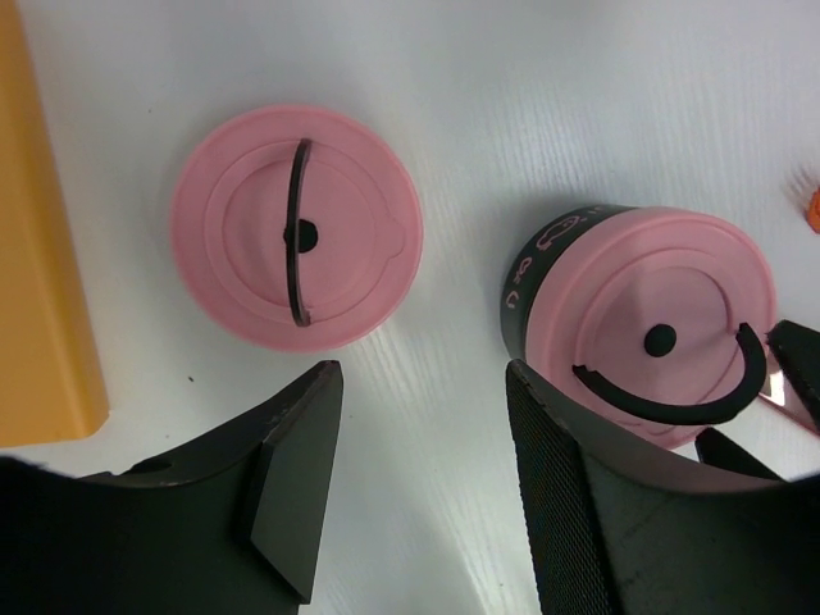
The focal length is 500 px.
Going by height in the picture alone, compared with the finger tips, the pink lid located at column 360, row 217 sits higher.
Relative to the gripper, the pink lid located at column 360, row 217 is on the left.
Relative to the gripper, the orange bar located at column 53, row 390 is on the left.
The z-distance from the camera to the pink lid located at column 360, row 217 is 250 mm.
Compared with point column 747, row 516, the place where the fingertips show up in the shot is higher.
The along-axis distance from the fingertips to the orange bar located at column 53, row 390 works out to 39 mm.
